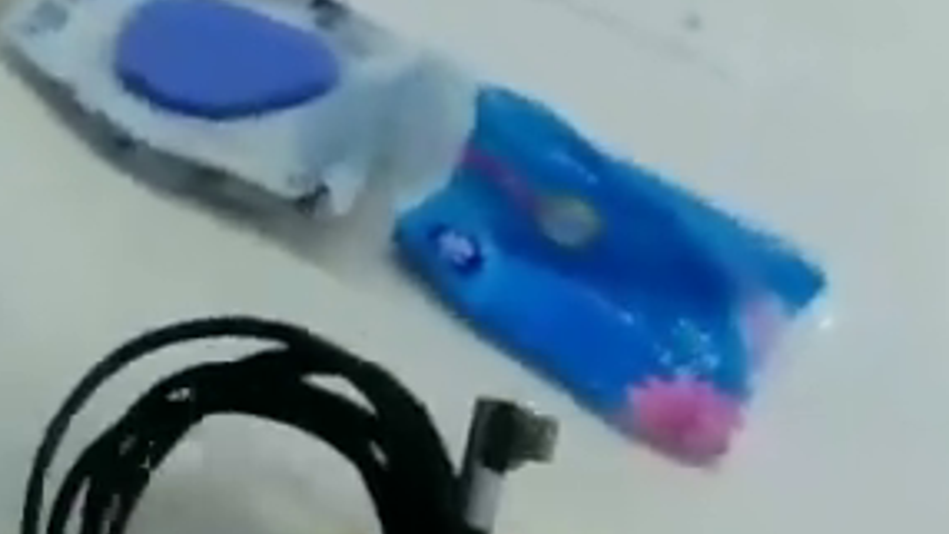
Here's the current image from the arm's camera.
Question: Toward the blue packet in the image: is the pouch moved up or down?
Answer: down

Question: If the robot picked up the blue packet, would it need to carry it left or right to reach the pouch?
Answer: left

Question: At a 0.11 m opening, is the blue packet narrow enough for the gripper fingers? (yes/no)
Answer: yes

